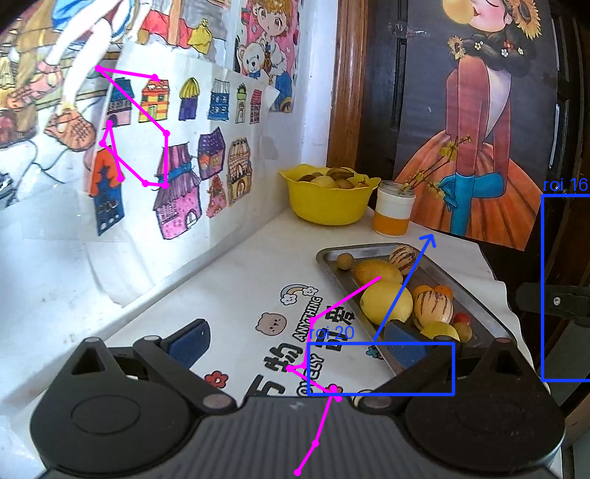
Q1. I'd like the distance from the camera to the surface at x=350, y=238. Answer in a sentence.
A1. Judging by eye, the surface at x=350, y=238 is 532 mm from the camera.

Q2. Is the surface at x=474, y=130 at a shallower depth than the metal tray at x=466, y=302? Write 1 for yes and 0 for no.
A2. 0

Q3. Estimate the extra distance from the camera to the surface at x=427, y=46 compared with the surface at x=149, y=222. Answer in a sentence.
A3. Relative to the surface at x=149, y=222, the surface at x=427, y=46 is further back by 331 mm.

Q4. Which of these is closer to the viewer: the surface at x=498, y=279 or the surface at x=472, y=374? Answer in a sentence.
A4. Of the surface at x=498, y=279 and the surface at x=472, y=374, the shallower in depth is the surface at x=472, y=374.

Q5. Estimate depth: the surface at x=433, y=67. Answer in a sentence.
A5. The surface at x=433, y=67 lies at roughly 630 mm from the camera.

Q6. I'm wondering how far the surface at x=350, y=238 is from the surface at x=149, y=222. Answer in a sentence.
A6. A straight line from the surface at x=149, y=222 to the surface at x=350, y=238 would be 376 mm long.

